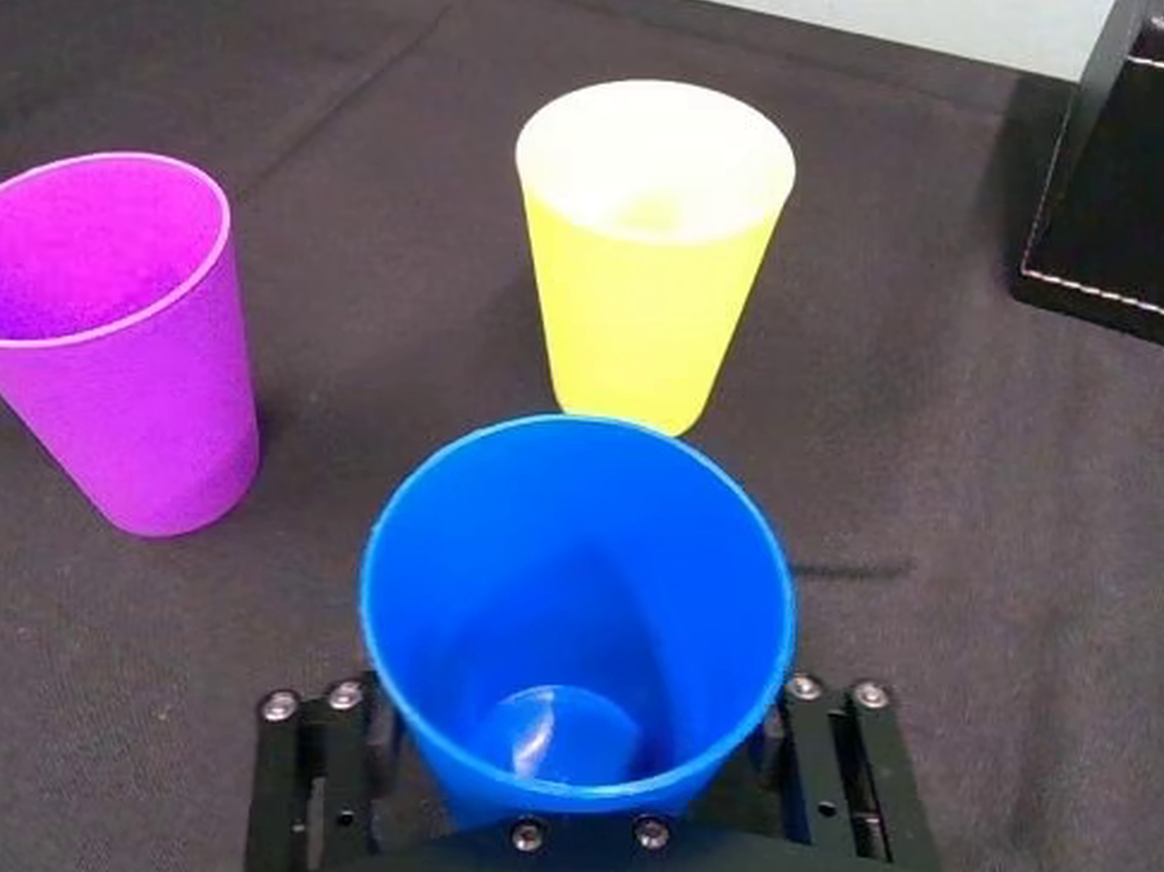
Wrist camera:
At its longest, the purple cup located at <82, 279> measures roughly 8.9 centimeters.
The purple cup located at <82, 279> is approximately 5.8 centimeters in width.
